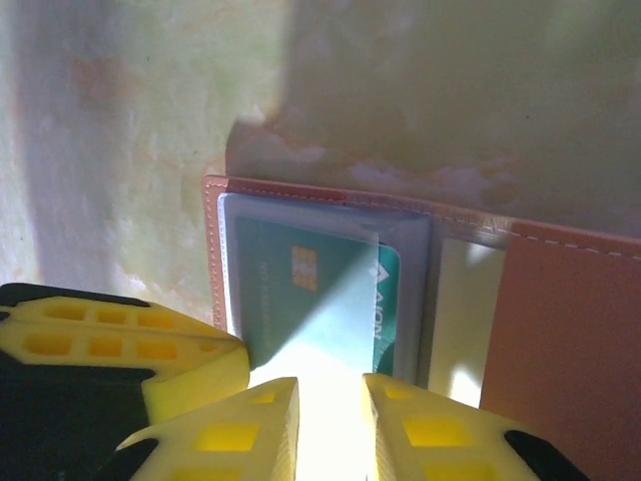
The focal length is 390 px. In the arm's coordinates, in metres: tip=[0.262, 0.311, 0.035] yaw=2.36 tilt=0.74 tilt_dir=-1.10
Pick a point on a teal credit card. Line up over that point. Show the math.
Teal credit card: pixel (318, 291)
Where the gripper would land: (347, 381)
Offset right in the image ≈ -0.007 m
Offset up in the image ≈ 0.023 m
Image right, in the arm's axes = (cos(yaw), sin(yaw)) = (cos(2.36), sin(2.36)) = (-0.710, 0.704)
Image up, in the arm's axes = (-sin(yaw), cos(yaw)) = (-0.704, -0.710)
Move = offset right × image right + offset up × image up = -0.007 × (-0.710, 0.704) + 0.023 × (-0.704, -0.710) = (-0.011, -0.021) m
New position = tip + move = (0.262, 0.311) + (-0.011, -0.021) = (0.251, 0.290) m
Distance to move = √((-0.011)² + (-0.021)²) = 0.024 m
Lined up already (within 0.02 m)? 0.024 ≥ 0.02, so no
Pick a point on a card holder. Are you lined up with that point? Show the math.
Card holder: pixel (559, 368)
Where the gripper would land: (347, 381)
Offset right in the image ≈ 0.044 m
Offset up in the image ≈ 0.013 m
Image right, in the arm's axes = (cos(yaw), sin(yaw)) = (cos(2.36), sin(2.36)) = (-0.710, 0.704)
Image up, in the arm's axes = (-sin(yaw), cos(yaw)) = (-0.704, -0.710)
Move = offset right × image right + offset up × image up = 0.044 × (-0.710, 0.704) + 0.013 × (-0.704, -0.710) = (-0.040, 0.022) m
New position = tip + move = (0.262, 0.311) + (-0.040, 0.022) = (0.222, 0.333) m
Distance to move = √((-0.040)² + 0.022²) = 0.046 m
Lined up (within 0.02 m)? 0.046 ≥ 0.02, so no
